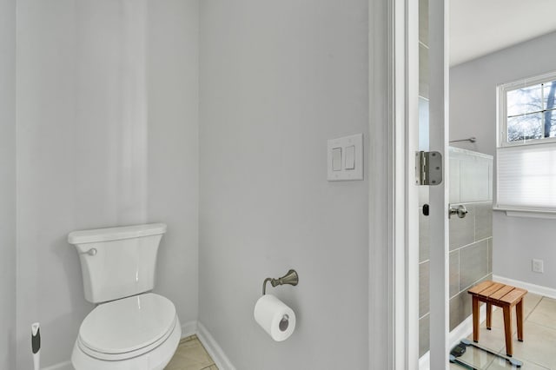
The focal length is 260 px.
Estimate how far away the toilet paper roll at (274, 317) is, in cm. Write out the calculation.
Opposite edges: (258, 299), (292, 334)
Actual size ~ 16.7 cm
Size in the image = sqrt((292 - 258)**2 + (334 - 299)**2) = 49 px
Distance = focal length * actual size / size in the image = 260 * 16.7 / 49 = 88.6 cm
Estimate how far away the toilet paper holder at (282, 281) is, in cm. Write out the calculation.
Opposite edges: (262, 286), (298, 276)
Actual size ~ 13.4 cm
Size in the image = sqrt((298 - 262)**2 + (286 - 276)**2) = 37 px
Distance = focal length * actual size / size in the image = 260 * 13.4 / 37 = 94.2 cm
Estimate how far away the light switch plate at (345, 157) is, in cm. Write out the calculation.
Opposite edges: (345, 136), (345, 180)
Actual size ~ 12.5 cm
Size in the image = 180 - 136 = 44 px
Distance = focal length * actual size / size in the image = 260 * 12.5 / 44 = 73.9 cm
